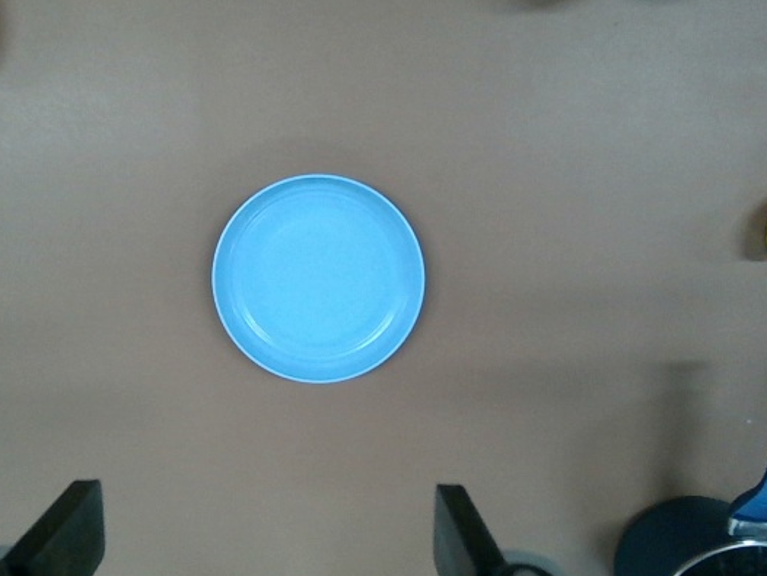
Should the hand be moved left or right to match up with the blue plate near 318,276? Reply in plain English.
=> Right, as far as I can tell.
